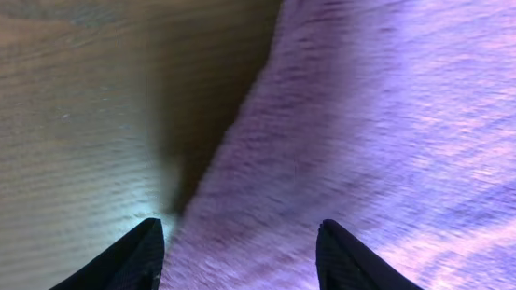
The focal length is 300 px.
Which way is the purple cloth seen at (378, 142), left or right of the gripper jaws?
Right
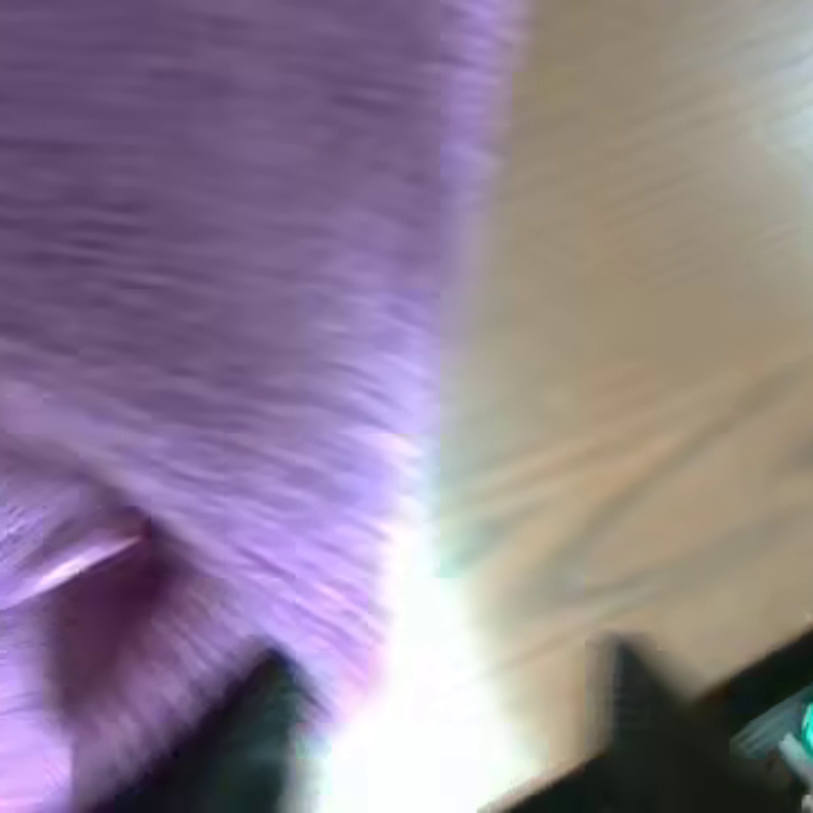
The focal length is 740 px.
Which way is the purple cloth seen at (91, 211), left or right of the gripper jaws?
Left
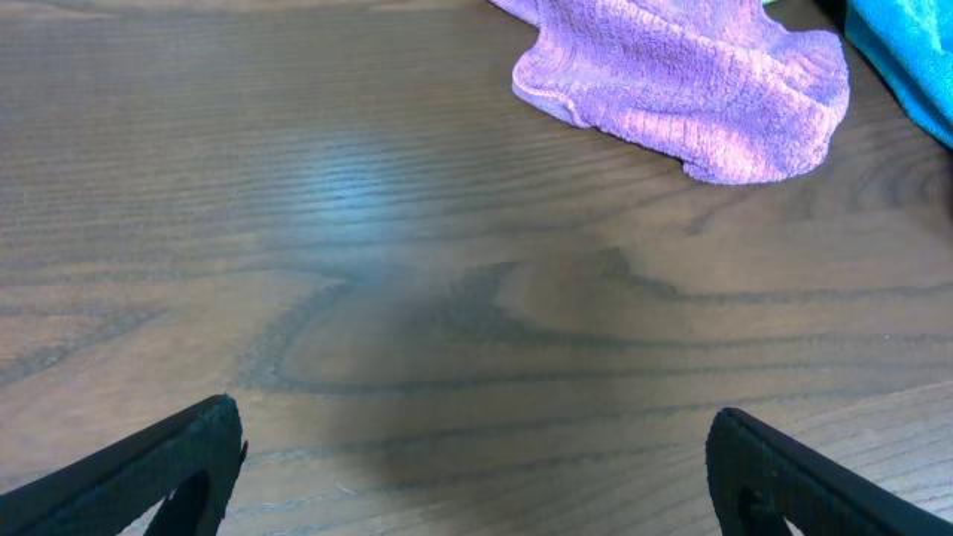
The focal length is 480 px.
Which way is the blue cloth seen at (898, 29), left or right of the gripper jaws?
Right
